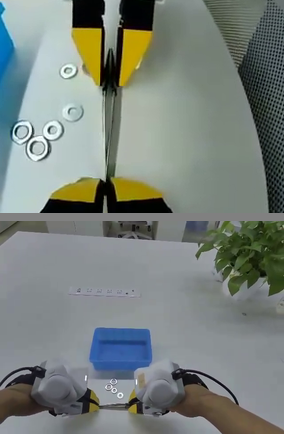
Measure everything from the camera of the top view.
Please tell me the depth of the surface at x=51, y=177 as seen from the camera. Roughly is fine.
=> 5 inches
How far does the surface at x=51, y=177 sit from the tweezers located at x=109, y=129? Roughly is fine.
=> 2 inches
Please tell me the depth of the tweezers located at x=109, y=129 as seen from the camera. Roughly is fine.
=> 6 inches
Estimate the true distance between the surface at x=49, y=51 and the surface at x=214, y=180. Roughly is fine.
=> 7 inches
